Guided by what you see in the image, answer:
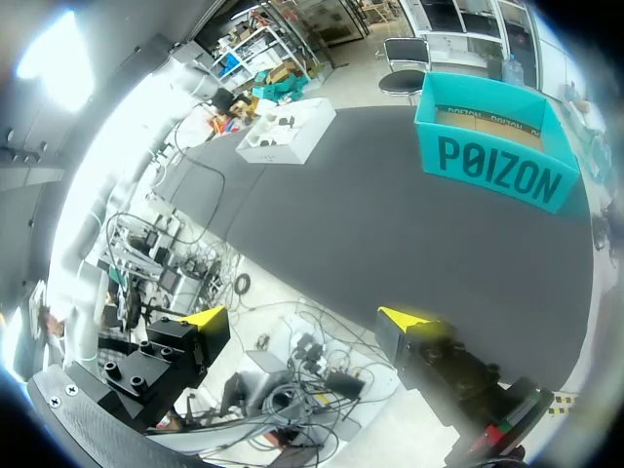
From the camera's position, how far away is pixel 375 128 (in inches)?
23.38

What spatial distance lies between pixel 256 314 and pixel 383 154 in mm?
1425

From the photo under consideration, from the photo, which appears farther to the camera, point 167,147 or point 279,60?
point 279,60

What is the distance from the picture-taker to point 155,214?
12.071 feet

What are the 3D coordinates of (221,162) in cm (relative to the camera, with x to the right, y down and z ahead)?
(-51.8, -45.9, 115.0)

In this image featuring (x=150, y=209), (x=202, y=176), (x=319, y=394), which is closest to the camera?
(x=319, y=394)

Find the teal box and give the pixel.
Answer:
(497,146)

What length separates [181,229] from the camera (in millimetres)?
3000

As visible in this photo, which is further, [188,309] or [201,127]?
[201,127]

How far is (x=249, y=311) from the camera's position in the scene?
1555 mm

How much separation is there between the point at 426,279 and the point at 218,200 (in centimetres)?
92.6

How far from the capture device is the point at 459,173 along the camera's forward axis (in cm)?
35.9

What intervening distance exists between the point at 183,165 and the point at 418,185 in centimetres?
220.0

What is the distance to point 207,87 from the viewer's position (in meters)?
0.55

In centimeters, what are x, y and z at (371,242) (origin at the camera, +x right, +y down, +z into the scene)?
(15.2, 1.4, 45.3)

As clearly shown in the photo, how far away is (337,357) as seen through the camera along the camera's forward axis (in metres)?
0.96

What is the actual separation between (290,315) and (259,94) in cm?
338.1

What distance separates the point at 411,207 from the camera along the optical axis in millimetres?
431
